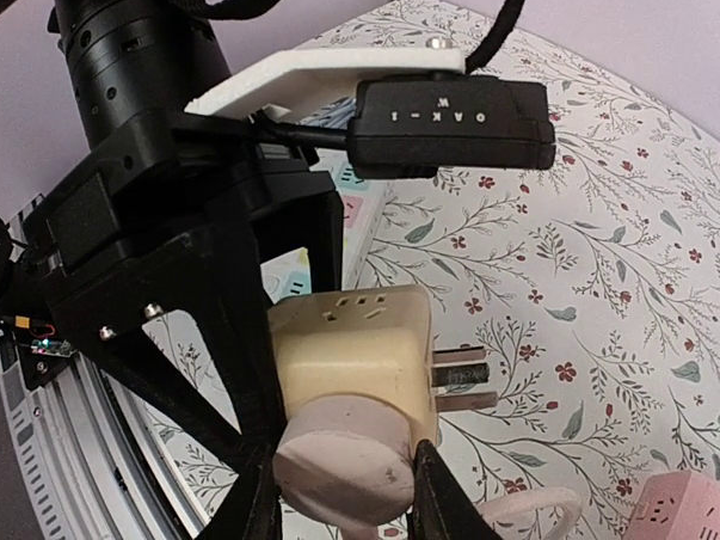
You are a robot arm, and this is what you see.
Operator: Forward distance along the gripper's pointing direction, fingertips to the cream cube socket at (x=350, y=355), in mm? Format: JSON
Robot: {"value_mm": 17}
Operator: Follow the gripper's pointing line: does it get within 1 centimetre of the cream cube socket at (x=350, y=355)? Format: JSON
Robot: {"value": false}
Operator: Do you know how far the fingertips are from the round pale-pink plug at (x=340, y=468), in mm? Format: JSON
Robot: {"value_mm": 11}
